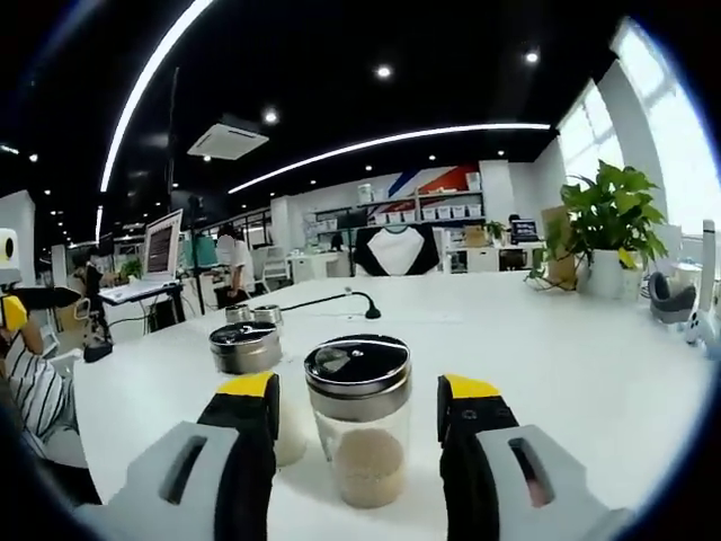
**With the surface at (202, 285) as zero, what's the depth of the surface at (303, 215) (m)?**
4.34 m

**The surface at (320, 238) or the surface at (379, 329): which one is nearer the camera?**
The surface at (379, 329)

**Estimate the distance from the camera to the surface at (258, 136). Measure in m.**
2.66 m

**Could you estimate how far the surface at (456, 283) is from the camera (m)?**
0.80 m

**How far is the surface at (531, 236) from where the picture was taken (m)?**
2.44 m

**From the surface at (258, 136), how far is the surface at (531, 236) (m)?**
3.84 m

